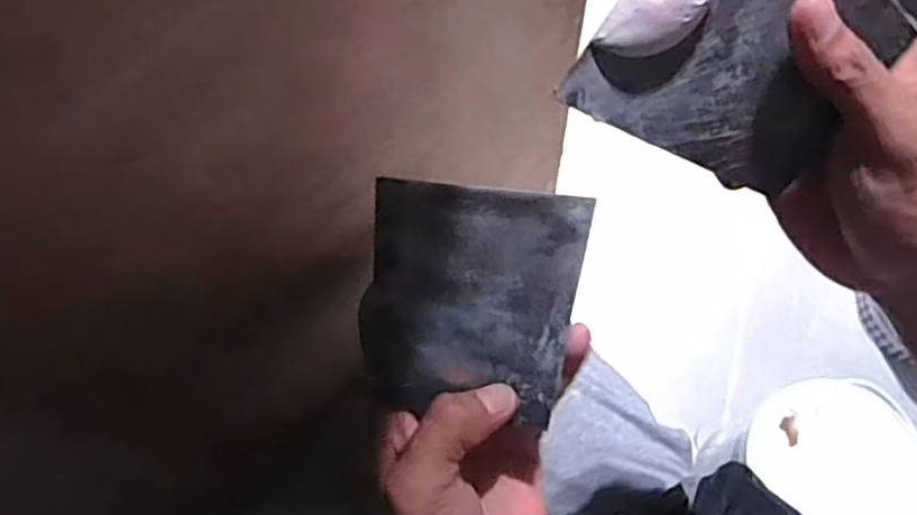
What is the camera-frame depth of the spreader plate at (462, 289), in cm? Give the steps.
Edge pixels: (446, 184), (416, 417)
Actual size across the line of sight: about 10.2 cm
Size in the image = sqrt((446 - 416)^2 + (417 - 184)^2) = 235 px
Focal length: about 710 px
Distance from the camera = focal length * actual size / size in the image = 710 * 10.2 / 235 = 30.8 cm
